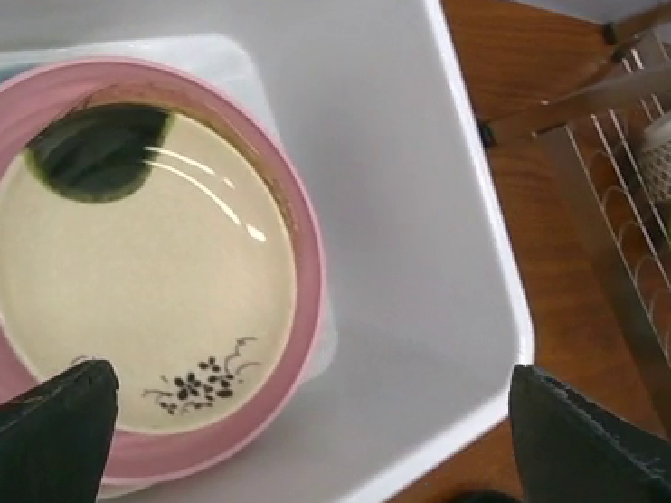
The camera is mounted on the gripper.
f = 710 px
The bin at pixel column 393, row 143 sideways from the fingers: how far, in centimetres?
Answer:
Right: 3.4 centimetres.
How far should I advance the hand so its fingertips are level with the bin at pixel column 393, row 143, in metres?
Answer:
0.232 metres.
